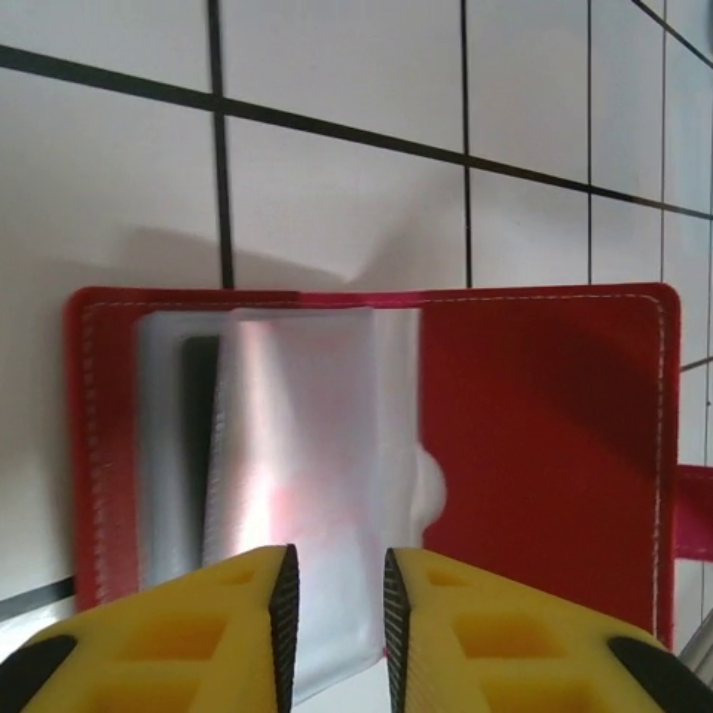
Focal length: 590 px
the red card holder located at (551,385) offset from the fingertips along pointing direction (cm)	5.8
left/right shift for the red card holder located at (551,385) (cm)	right 5.2
